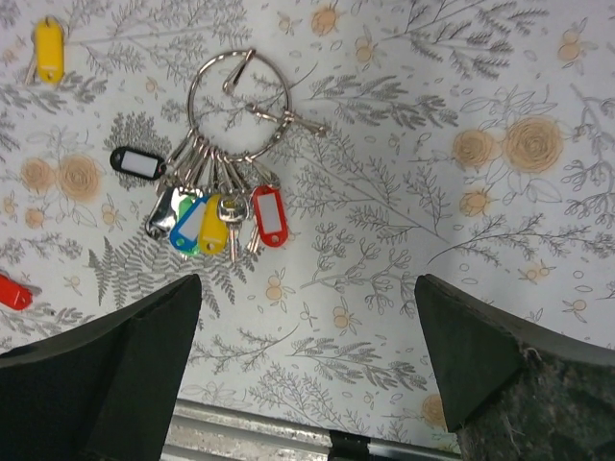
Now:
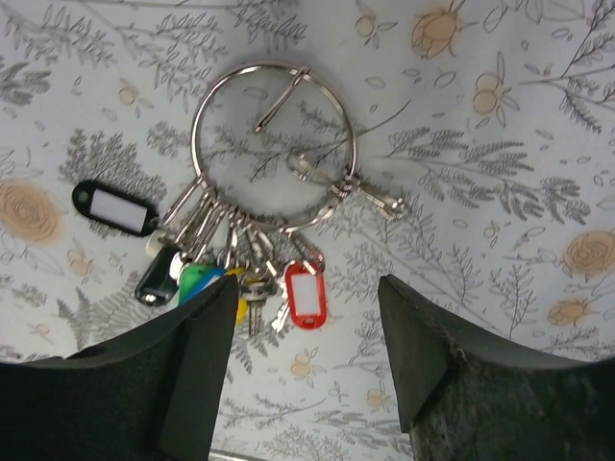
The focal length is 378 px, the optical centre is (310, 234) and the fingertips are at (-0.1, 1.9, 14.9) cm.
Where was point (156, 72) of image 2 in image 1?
[167, 70]
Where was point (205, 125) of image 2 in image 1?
[196, 97]
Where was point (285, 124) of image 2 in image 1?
[245, 88]
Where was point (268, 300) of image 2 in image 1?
[243, 223]
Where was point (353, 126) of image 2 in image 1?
[286, 82]
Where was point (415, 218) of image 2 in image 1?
[338, 139]
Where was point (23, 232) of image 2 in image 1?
[74, 194]
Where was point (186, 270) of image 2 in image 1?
[182, 201]
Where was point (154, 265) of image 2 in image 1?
[160, 202]
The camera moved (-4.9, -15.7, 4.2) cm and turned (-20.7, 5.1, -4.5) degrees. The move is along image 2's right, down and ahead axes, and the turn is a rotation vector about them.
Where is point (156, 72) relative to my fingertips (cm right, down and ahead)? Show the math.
In image 1: (167, 70)
Lens distortion: small
With the camera's turn undone = (167, 70) rotated by (20.7, -5.1, 4.5) degrees = (102, -165)
Shift in y = -165 - 72 = -237 px
Pixels from centre = -165 - 234 = -399 px
Depth = (focal length * move down - pixels from centre * move ahead) / shift = (378 * (-15.7) - (-399) * 4.2) / (-237) = (-5934.6 - (-1675.8)) / (-237) = -4258.8 / (-237) = 18.0 cm
Right of the camera ≈ -7.4 cm
Down from the camera ≈ -7.8 cm
From the fingertips = (right, down, depth) - fingertips = (-7.4, -7.8, 18.0) - (-0.1, 1.9, 14.9) = (-7.3, -9.7, 3.1) cm
Is that point where the fingertips would close? no
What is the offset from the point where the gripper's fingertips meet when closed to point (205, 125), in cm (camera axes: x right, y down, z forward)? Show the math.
In image 1: (196, 97)
Lens distortion: small
With the camera's turn undone = (196, 97) rotated by (20.7, -5.1, 4.5) degrees = (145, -114)
Shift in y = -114 - 125 = -239 px
Pixels from centre = -114 - 234 = -348 px
Depth = (focal length * move down - pixels from centre * move ahead) / shift = (378 * (-15.7) - (-348) * 4.2) / (-239) = (-5934.6 - (-1461.6)) / (-239) = -4473 / (-239) = 18.7 cm
Right of the camera ≈ -5.3 cm
Down from the camera ≈ -5.5 cm
From the fingertips = (right, down, depth) - fingertips = (-5.3, -5.5, 18.7) - (-0.1, 1.9, 14.9) = (-5.2, -7.4, 3.8) cm
Is that point where the fingertips would close? no
